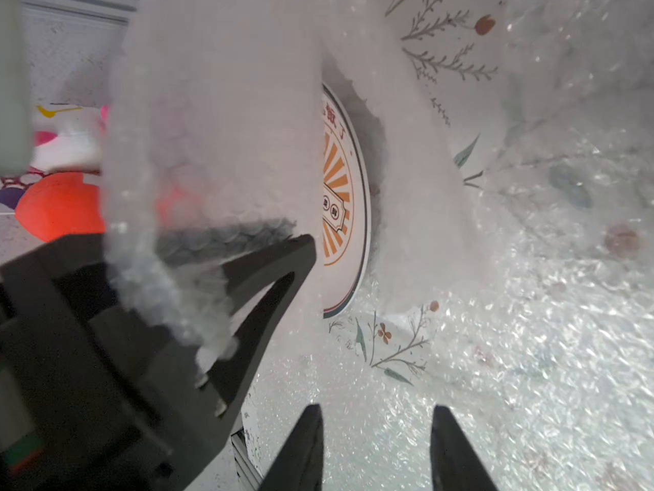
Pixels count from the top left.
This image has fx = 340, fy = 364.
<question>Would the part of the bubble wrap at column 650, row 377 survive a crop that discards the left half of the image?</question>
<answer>yes</answer>
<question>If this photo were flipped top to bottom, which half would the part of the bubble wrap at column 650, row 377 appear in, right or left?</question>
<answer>right</answer>
